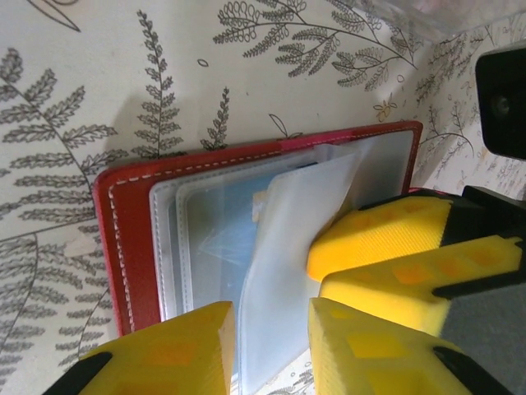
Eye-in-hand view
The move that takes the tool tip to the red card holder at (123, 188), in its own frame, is 4 centimetres left, 4 centimetres up and 0 centimetres forward.
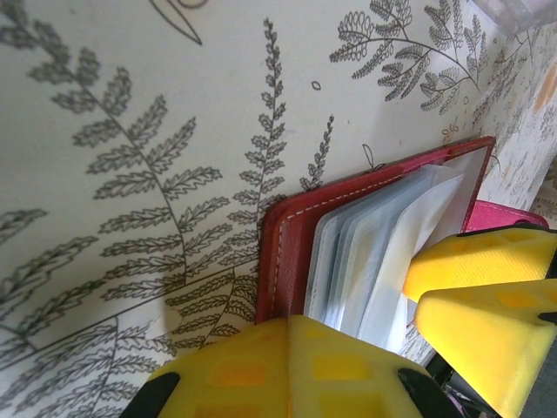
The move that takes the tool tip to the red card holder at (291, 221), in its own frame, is 0 centimetres right, 4 centimetres up and 0 centimetres back.
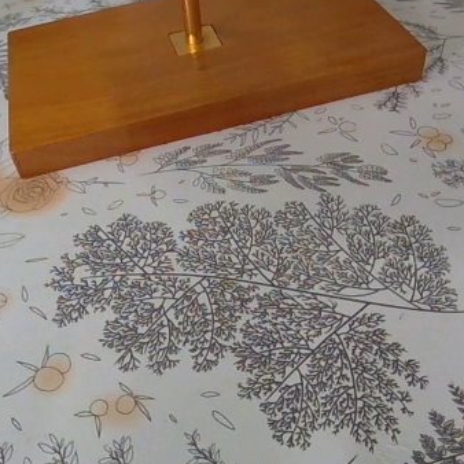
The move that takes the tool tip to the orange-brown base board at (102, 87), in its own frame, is 5 centimetres left, 1 centimetre up and 21 centimetres forward.
